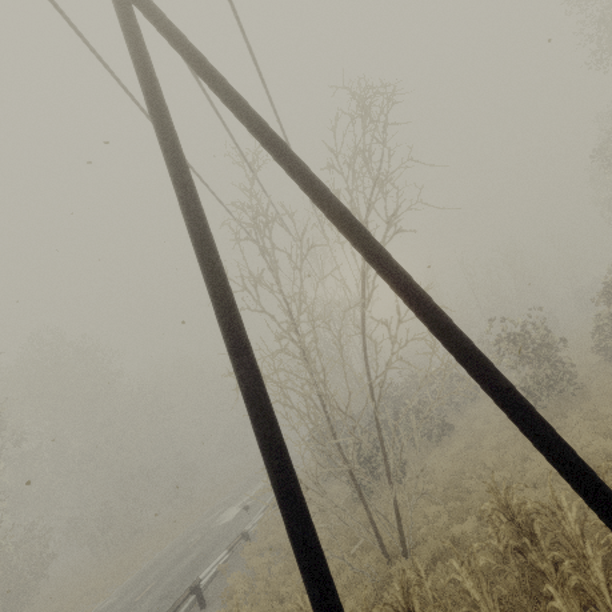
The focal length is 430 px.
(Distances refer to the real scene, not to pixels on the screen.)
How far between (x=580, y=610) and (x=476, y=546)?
172 centimetres

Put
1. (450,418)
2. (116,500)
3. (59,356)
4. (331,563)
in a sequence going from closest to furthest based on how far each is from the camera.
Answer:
(331,563)
(450,418)
(116,500)
(59,356)

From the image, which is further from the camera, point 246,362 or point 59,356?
point 59,356

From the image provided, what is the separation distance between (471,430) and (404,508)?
7285 millimetres

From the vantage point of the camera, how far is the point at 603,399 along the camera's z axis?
579 inches

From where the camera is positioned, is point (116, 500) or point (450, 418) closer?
point (450, 418)

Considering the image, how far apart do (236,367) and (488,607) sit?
21.3ft

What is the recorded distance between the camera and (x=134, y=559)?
94.3 ft

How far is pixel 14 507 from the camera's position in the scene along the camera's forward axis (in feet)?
108

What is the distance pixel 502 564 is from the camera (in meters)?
8.11

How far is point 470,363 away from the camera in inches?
162

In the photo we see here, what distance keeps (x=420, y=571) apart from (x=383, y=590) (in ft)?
9.71

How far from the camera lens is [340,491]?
20408 mm

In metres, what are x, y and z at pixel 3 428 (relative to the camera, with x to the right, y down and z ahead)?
(-15.28, 6.12, 23.68)

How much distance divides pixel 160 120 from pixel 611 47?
24658 mm

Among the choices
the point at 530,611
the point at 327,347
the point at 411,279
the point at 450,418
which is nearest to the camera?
the point at 411,279

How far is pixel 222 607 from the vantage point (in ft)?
47.2

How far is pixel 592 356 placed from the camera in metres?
20.2

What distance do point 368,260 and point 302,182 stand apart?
1160mm

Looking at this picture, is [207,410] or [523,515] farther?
[207,410]
